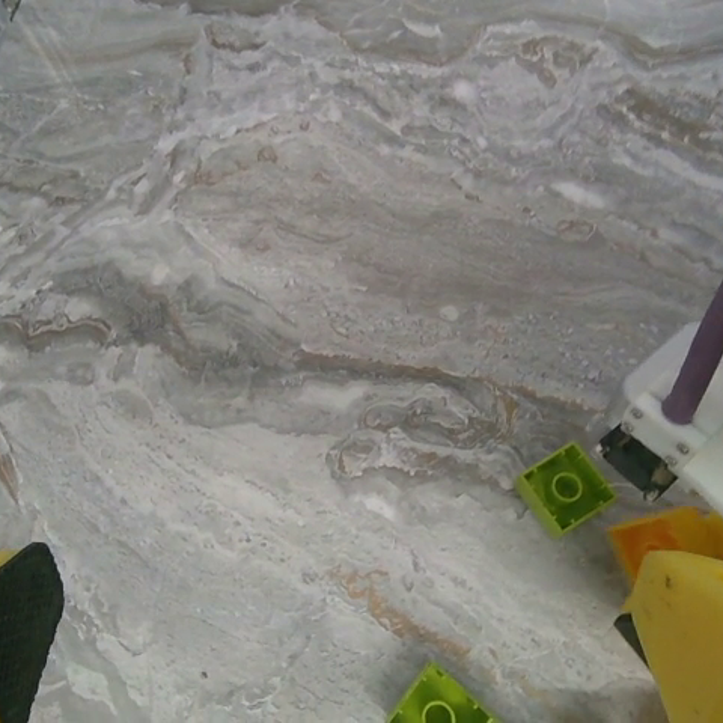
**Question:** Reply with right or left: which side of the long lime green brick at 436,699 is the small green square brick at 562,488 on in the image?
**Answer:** Right.

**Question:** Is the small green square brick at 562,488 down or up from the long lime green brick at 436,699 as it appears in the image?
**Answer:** Up.

